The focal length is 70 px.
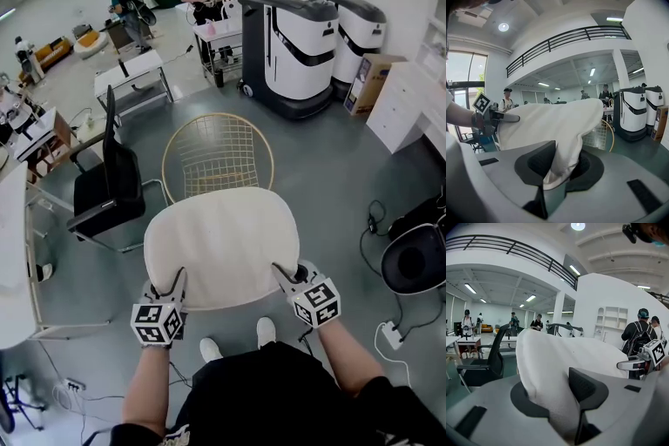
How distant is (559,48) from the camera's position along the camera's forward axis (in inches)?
66.50

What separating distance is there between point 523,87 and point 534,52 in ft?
9.515

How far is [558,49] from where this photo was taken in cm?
171.4

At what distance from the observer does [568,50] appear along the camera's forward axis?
1.608 m

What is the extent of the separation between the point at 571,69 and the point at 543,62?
1694 millimetres

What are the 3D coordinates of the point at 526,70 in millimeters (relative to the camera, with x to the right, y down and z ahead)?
(-1385, -1789, 2431)

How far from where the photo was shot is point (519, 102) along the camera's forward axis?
14.411 ft

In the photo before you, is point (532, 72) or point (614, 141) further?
point (532, 72)

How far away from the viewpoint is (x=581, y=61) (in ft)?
7.691

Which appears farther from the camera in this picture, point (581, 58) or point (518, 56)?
point (518, 56)

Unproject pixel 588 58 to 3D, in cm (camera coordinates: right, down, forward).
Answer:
(127.2, -219.7, 211.4)

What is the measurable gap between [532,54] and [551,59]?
1.362 meters

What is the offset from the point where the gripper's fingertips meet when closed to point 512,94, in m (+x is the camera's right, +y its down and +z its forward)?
(-3.010, -1.178, 3.760)

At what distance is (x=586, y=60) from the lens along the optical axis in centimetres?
228.6

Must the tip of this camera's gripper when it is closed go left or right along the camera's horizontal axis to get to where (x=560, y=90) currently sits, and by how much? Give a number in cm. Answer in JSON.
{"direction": "right", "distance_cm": 25.6}

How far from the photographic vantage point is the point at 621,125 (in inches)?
41.76

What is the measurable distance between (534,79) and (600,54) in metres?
3.728

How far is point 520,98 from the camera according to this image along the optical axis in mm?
4439

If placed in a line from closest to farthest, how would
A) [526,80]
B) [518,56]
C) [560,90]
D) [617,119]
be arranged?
[617,119] → [518,56] → [526,80] → [560,90]

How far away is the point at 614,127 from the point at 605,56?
277.6 cm

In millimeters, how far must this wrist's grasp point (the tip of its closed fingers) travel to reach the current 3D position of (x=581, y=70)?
4181

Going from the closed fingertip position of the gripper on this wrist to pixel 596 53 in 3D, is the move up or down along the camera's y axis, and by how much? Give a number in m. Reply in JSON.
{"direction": "up", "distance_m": 1.866}

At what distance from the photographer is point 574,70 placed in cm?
288.3

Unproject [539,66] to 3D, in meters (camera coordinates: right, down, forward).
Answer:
(-0.693, -1.701, 2.142)

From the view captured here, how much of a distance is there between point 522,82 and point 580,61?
3712mm

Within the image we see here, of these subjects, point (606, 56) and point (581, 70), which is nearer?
point (606, 56)

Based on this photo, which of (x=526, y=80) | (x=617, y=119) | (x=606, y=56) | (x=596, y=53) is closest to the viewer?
(x=617, y=119)
